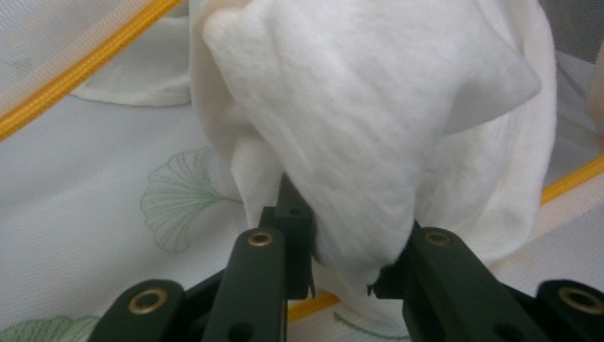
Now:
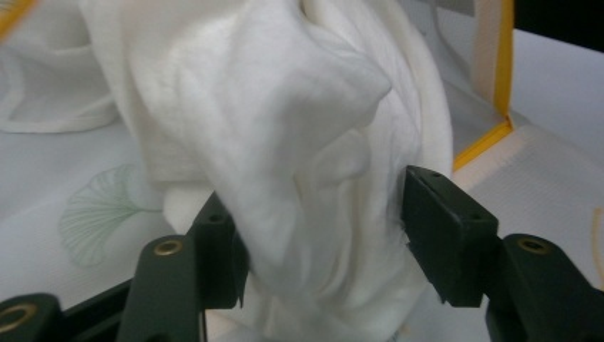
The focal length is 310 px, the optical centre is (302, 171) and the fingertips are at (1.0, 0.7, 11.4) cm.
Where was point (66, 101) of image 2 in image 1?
[146, 75]
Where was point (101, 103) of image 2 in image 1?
[183, 80]
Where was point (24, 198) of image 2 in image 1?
[104, 170]
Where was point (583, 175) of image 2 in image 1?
out of view
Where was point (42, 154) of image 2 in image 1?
[119, 126]
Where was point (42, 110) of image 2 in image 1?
[121, 80]
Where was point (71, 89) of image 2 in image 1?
[155, 63]
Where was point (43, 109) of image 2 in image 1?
[123, 79]
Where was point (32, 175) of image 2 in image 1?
[110, 147]
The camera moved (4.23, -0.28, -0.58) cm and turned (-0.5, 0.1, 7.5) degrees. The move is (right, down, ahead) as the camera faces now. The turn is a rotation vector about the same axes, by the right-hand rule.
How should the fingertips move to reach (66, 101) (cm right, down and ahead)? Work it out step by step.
Same point in image 1: (146, 75)
Lens distortion: small
Corrected for the turn = (146, 75) rotated by (0.5, -0.1, -7.5) degrees = (134, 93)
Parallax in x = 134 - 66 = 68 px
Pixels from centre = 134 - 302 = -168 px
Depth = (focal length * move right - pixels from centre * move ahead) / parallax = (310 * 4.23 - (-168) * (-0.58)) / 68 = (1311.3 - 97.44) / 68 = 1213.86 / 68 = 17.9 cm
Right of the camera: about -13.8 cm
Down from the camera: about -4.0 cm
Offset = (right, down, depth) - fingertips = (-13.8, -4.0, 17.9) - (1.0, 0.7, 11.4) = (-14.8, -4.7, 6.5) cm
Would closing now pinch that exact spot? no
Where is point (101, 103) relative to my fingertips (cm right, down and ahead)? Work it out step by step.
Same point in image 1: (183, 80)
Lens distortion: small
Corrected for the turn = (183, 80) rotated by (0.5, -0.1, -7.5) degrees = (171, 93)
Parallax in x = 171 - 101 = 70 px
Pixels from centre = 171 - 302 = -131 px
Depth = (focal length * move right - pixels from centre * move ahead) / parallax = (310 * 4.23 - (-131) * (-0.58)) / 70 = (1311.3 - 75.98) / 70 = 1235.32 / 70 = 17.6 cm
Right of the camera = (x - centre x) * depth / focal length = (101 - 302) * 17.6 / 310 = -11.4 cm
Down from the camera = (y - centre y) * depth / focal length = (103 - 171) * 17.6 / 310 = -3.9 cm
Offset = (right, down, depth) - fingertips = (-11.4, -3.9, 17.6) - (1.0, 0.7, 11.4) = (-12.4, -4.6, 6.2) cm
Would closing now pinch that exact spot? no
